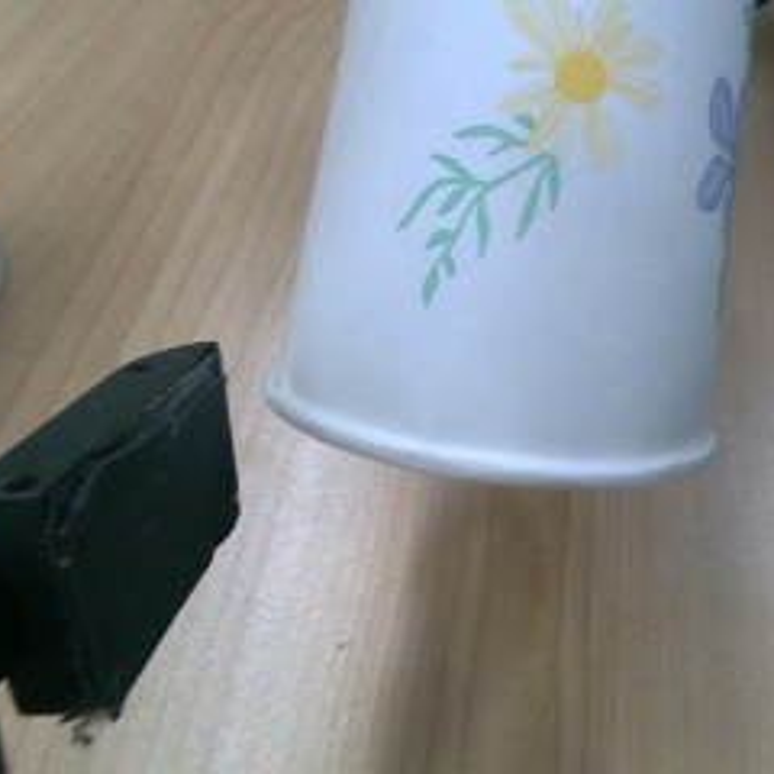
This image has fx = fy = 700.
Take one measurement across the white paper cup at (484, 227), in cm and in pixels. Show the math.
Actual size: about 5.6 cm
Edge pixels: (311, 211), (725, 250)
Apparent size = sqrt((725 - 311)^2 + (250 - 211)^2) = 416 px
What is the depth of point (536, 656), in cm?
14.4
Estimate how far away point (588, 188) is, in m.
0.083
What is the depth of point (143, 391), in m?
0.082
